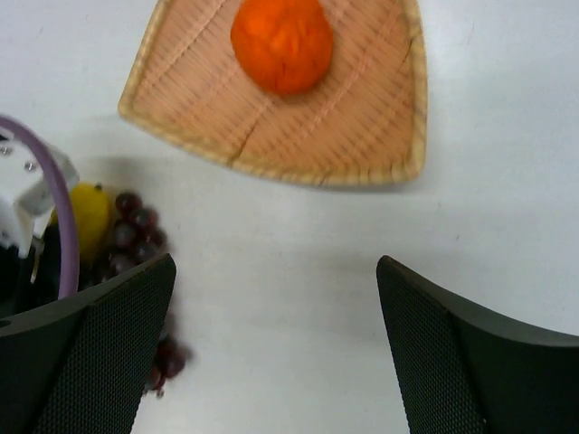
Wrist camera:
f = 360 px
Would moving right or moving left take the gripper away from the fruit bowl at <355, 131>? Left.
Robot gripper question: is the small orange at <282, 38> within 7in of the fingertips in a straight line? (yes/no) Yes.
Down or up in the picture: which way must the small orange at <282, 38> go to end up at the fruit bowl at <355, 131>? Down.
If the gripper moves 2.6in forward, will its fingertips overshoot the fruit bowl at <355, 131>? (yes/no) No.
